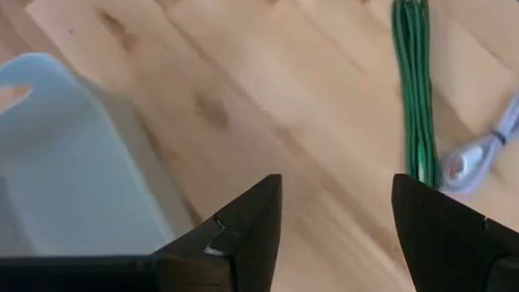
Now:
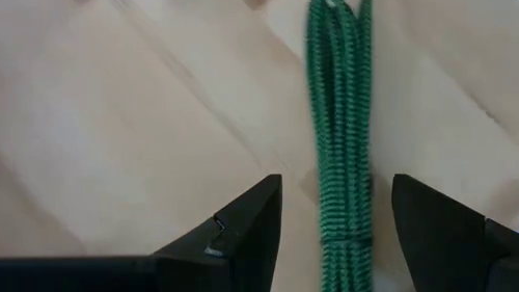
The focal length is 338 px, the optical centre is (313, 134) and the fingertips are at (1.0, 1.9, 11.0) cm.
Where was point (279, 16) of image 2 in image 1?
[377, 8]
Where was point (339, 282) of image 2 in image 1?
[417, 135]
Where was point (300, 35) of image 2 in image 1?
[389, 17]
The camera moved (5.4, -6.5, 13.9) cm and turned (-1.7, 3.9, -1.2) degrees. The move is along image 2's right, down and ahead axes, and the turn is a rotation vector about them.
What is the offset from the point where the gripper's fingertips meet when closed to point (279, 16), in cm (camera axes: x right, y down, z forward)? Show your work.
In image 1: (377, 8)
Lens distortion: small
Corrected for the turn = (377, 8) rotated by (1.7, -3.9, 1.2) degrees = (357, -1)
Parallax in x = 357 - 279 = 78 px
Pixels from centre = 357 - 313 = 44 px
Depth = (focal length · move right - pixels from centre · move ahead) / parallax = (338 · 5.4 - 44 · 13.9) / 78 = (1825.2 - 611.6) / 78 = 1213.6 / 78 = 15.6 cm
Right of the camera = (x - centre x) · depth / focal length = (279 - 313) · 15.6 / 338 = -1.6 cm
Down from the camera = (y - centre y) · depth / focal length = (16 - 134) · 15.6 / 338 = -5.4 cm
From the fingertips = (right, down, depth) - fingertips = (-1.6, -5.4, 15.6) - (1.0, 1.9, 11.0) = (-2.6, -7.3, 4.6) cm
Would closing now pinch that exact spot? no
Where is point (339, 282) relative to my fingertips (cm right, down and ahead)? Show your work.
In image 1: (417, 135)
Lens distortion: small
Corrected for the turn = (417, 135) rotated by (1.7, -3.9, 1.2) degrees = (392, 127)
Parallax in y = 127 - 282 = -155 px
Pixels from centre = 127 - 134 = -7 px
Depth = (focal length · move down - pixels from centre · move ahead) / parallax = (338 · (-6.5) - (-7) · 13.9) / (-155) = (-2197 - (-97.3)) / (-155) = -2099.7 / (-155) = 13.5 cm
Right of the camera = (x - centre x) · depth / focal length = (339 - 313) · 13.5 / 338 = 1.0 cm
Down from the camera = (y - centre y) · depth / focal length = (282 - 134) · 13.5 / 338 = 5.9 cm
From the fingertips = (right, down, depth) - fingertips = (1.0, 5.9, 13.5) - (1.0, 1.9, 11.0) = (0.0, 4.0, 2.5) cm
Would closing now pinch that exact spot? no
